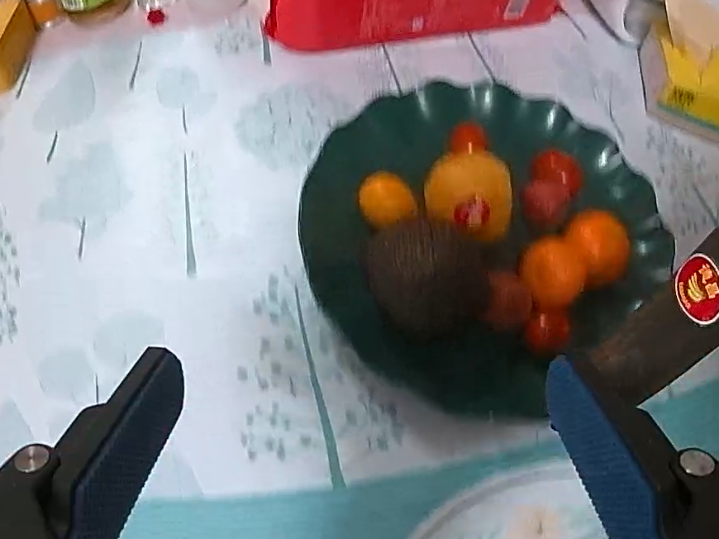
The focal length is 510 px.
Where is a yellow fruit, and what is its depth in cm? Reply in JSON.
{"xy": [466, 184], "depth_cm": 27.1}
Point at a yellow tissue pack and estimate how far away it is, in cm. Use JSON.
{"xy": [710, 81], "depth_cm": 34.9}
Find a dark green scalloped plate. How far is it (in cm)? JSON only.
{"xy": [635, 188], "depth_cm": 31.7}
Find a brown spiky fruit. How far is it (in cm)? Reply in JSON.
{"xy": [425, 275], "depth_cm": 23.4}
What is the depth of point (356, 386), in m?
0.260
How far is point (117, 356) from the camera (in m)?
0.258
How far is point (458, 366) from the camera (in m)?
0.259
